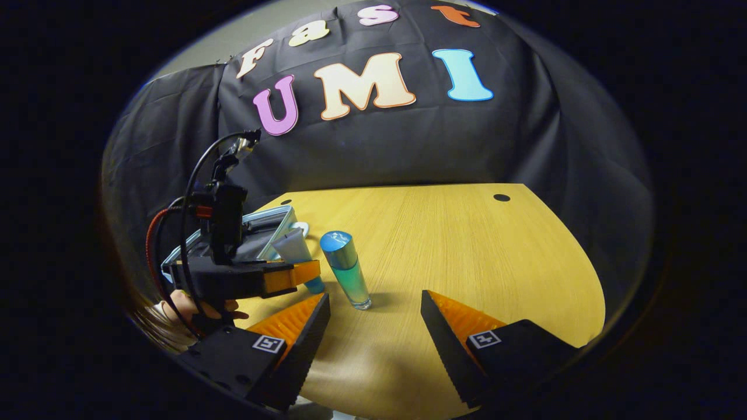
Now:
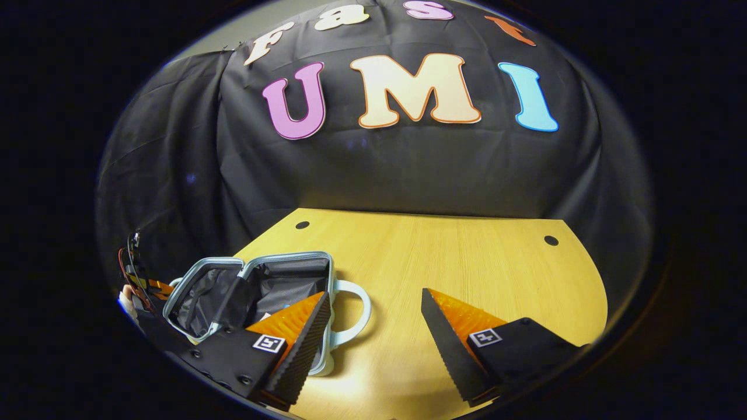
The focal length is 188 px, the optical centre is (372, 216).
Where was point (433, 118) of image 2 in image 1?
[376, 106]
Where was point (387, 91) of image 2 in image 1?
[340, 90]
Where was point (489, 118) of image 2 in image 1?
[424, 98]
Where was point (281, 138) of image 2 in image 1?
[268, 135]
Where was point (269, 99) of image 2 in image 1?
[258, 105]
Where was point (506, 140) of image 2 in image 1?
[441, 113]
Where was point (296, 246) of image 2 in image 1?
hidden
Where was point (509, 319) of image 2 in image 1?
[431, 252]
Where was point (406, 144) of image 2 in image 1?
[358, 128]
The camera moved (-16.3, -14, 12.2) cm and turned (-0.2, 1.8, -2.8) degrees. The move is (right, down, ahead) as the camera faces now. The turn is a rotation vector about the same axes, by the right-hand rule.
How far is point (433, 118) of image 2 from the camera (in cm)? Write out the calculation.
Match in image 1: (376, 106)
Lens distortion: too large to triangulate
Depth by eye ≈ 47.1 cm
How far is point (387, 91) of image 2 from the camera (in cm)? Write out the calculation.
Match in image 1: (340, 90)
Lens distortion: too large to triangulate
Depth by eye ≈ 46.4 cm
